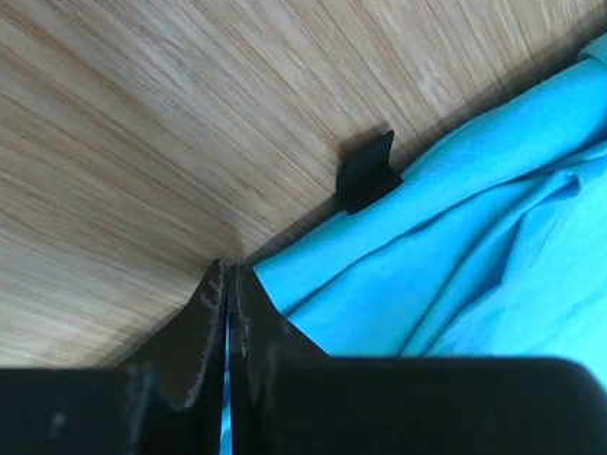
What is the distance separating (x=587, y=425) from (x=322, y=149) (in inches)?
4.33

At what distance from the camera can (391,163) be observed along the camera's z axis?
0.16m

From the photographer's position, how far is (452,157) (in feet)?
0.49

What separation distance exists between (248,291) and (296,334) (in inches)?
1.00

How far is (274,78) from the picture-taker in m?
0.12

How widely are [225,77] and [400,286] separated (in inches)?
4.08

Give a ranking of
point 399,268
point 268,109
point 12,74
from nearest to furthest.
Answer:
1. point 12,74
2. point 268,109
3. point 399,268

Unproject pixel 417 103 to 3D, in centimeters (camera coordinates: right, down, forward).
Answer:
(2.9, -3.1, 14.5)

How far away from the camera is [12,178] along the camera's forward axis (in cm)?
10.3

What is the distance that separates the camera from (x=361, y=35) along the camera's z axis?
12.2 cm

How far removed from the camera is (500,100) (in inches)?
6.37

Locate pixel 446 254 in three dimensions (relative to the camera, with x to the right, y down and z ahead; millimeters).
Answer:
(46, 8, 190)

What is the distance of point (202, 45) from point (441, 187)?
0.08 m

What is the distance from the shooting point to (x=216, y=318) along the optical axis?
0.10 m

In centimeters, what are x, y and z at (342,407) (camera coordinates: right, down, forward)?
(0.2, 1.0, 3.3)

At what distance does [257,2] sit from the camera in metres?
0.10

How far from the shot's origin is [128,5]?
9.3 centimetres

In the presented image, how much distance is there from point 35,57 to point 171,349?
54 millimetres

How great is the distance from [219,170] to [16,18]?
5.4 cm

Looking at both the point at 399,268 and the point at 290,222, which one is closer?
the point at 290,222

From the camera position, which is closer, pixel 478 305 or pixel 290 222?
pixel 290 222

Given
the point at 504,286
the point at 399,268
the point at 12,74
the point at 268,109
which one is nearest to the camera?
the point at 12,74

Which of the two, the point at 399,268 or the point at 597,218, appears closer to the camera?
the point at 399,268
